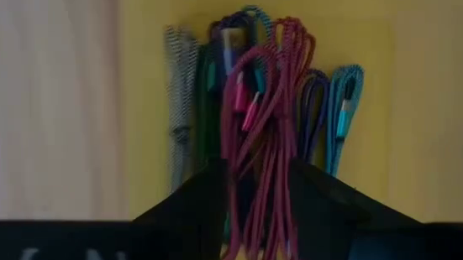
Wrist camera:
How much do the fingers need to go left or right to get in line with the yellow tray at pixel x=396, y=21 in millimeters? -> right by 107
Moving forward 270 mm along where it's aimed, does the hand stay short of the yellow tray at pixel x=396, y=21? Reply YES or NO. -> NO
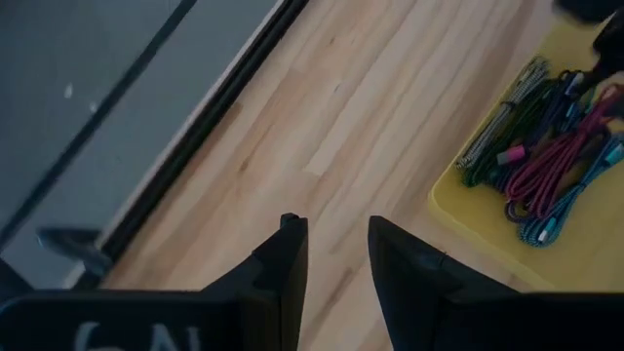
How much do the fingers need to go left or right to get in line with the yellow tray at pixel x=579, y=264 in millimeters? -> right by 267
Moving forward 140 mm along where it's aimed, does the hand stay short of the yellow tray at pixel x=579, y=264? Reply YES or NO. -> YES
